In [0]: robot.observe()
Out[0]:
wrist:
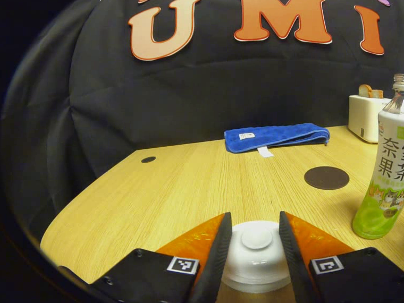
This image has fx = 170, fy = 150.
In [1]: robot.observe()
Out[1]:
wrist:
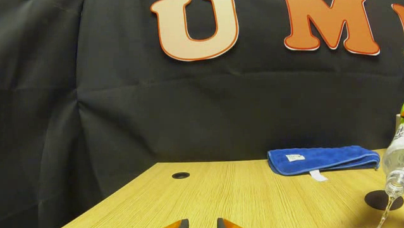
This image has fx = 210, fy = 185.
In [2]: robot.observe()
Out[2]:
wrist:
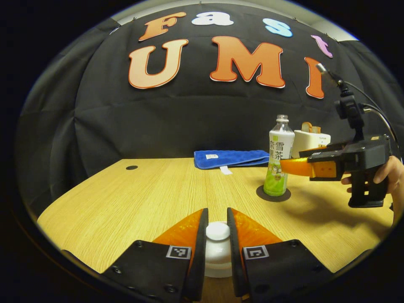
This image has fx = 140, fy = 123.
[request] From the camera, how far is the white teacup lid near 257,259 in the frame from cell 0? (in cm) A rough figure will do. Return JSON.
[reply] {"answer_cm": 10}
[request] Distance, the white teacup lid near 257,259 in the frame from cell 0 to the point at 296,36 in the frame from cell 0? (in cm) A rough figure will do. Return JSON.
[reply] {"answer_cm": 64}
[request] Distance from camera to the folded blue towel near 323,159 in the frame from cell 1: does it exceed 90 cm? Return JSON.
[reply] {"answer": false}
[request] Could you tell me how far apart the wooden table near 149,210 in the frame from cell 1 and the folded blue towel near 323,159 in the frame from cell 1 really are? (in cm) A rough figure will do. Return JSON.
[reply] {"answer_cm": 51}
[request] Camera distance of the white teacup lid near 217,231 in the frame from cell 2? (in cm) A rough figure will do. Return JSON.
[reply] {"answer_cm": 10}
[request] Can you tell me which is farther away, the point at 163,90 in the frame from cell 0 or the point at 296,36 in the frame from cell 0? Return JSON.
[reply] {"answer": "point at 163,90 in the frame from cell 0"}
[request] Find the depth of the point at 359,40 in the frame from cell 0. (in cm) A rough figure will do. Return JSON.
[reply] {"answer_cm": 28}
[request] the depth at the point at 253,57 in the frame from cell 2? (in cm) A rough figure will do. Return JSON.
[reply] {"answer_cm": 44}
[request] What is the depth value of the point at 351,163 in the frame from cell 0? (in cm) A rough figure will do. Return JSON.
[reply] {"answer_cm": 28}
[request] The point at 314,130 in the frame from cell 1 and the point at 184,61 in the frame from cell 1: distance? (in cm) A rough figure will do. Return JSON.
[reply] {"answer_cm": 50}
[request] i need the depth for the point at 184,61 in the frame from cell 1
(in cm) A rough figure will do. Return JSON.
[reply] {"answer_cm": 64}
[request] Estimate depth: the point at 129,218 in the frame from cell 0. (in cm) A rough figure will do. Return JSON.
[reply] {"answer_cm": 29}
